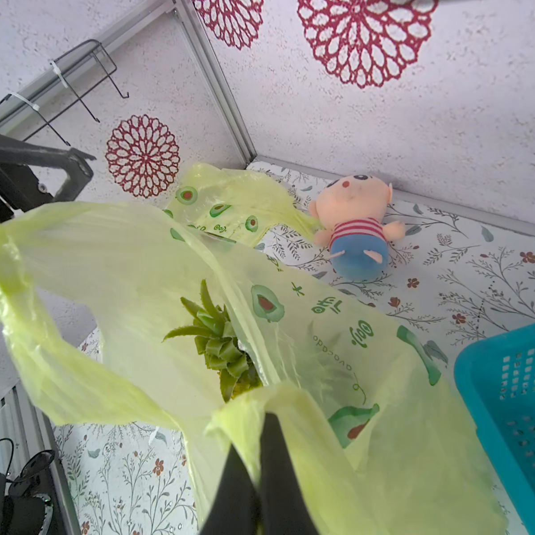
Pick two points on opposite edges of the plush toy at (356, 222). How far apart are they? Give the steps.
Real span: about 15.7 cm
Endpoints: (342, 178), (374, 278)
Span in the image = sqrt((374 - 342)^2 + (278 - 178)^2) = 105 px
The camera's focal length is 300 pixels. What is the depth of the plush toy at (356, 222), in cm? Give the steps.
Depth = focal length * real span / span in the image = 300 * 15.7 / 105 = 44.9 cm
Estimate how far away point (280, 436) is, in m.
0.083
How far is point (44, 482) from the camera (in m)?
0.491
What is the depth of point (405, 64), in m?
0.424
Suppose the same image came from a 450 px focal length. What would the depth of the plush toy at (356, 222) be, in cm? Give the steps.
Depth = focal length * real span / span in the image = 450 * 15.7 / 105 = 67.3 cm
